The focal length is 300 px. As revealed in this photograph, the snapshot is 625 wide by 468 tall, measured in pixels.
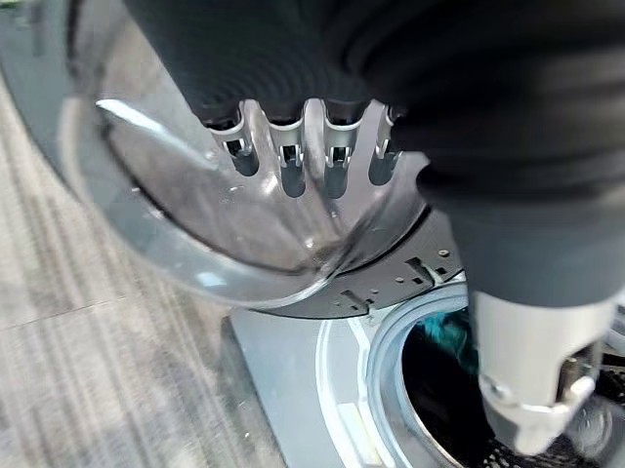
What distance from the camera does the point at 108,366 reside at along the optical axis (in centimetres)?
46.0

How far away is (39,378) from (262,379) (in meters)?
0.325

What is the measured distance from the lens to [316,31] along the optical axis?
6.2 centimetres

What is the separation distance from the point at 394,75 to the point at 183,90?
6.3 cm

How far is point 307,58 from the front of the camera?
70 mm

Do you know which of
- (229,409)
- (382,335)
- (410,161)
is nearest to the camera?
(410,161)

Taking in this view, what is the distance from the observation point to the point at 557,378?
0.329ft

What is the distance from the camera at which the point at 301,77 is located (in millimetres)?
77

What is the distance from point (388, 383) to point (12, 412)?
48.7 cm

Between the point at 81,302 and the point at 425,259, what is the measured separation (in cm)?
49.8

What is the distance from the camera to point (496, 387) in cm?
11.3

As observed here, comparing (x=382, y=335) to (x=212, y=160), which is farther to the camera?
(x=382, y=335)

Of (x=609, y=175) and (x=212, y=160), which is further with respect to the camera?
(x=212, y=160)

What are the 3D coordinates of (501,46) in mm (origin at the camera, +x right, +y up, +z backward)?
(28, 32, -47)

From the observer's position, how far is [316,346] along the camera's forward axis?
1.595 feet

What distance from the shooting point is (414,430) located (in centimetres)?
43.0

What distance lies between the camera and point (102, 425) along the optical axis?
431mm

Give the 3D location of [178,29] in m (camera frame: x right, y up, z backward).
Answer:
(-0.031, 0.049, -0.067)

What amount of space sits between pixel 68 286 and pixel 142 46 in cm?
38.7

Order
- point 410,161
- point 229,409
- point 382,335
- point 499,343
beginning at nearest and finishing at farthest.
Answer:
point 499,343
point 410,161
point 382,335
point 229,409

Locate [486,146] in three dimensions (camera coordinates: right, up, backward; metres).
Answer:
(0.032, 0.020, -0.058)

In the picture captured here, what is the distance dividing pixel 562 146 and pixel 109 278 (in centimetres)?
59.3

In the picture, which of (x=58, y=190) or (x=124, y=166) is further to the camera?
(x=58, y=190)
